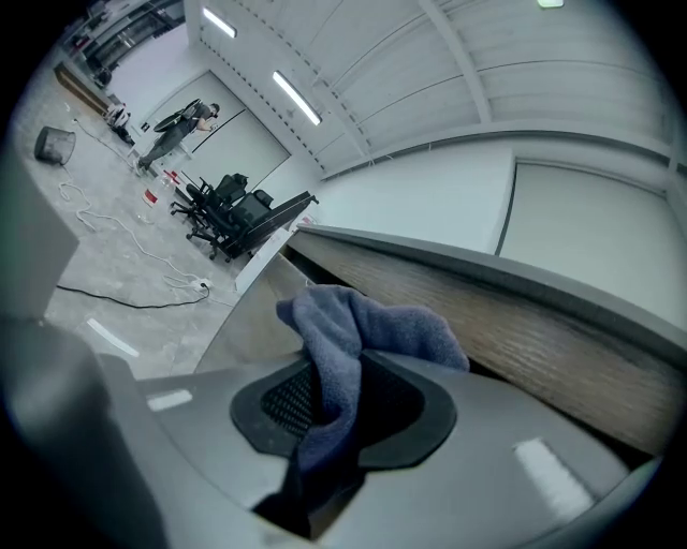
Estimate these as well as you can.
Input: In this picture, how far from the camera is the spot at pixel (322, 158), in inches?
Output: 121.2 in.
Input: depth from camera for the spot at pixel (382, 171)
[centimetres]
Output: 181.8 cm.
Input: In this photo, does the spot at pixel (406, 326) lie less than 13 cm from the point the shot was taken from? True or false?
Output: True.
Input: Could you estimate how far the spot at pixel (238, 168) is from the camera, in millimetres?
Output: 2597 mm.
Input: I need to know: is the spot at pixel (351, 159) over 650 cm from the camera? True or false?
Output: False.
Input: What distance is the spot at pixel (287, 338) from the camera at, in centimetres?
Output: 18.3 cm.
